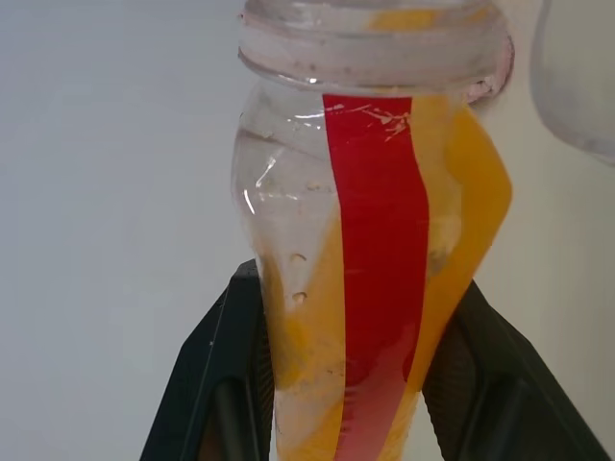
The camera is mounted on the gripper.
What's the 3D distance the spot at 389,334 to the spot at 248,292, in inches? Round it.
My estimate is 1 in.
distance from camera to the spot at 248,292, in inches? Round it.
It's about 3 in away.
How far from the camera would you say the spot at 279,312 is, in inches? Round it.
3 in from the camera.
